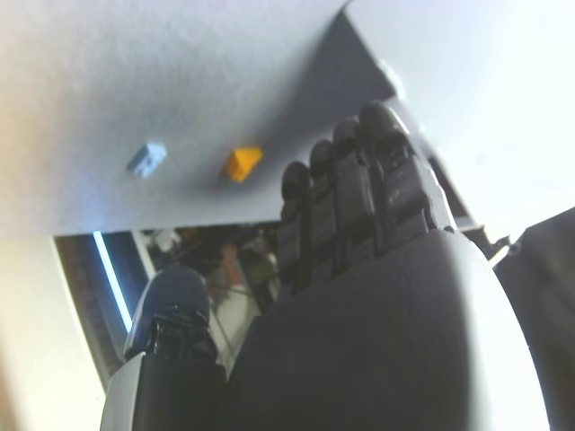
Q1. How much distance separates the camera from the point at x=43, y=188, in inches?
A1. 9.1

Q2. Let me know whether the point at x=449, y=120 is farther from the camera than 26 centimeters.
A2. No.

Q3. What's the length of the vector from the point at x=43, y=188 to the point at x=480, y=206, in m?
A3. 0.312

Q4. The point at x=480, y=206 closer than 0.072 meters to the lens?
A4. No.

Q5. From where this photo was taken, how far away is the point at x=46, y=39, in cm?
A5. 13.6

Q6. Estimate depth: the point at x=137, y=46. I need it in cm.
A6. 16.0

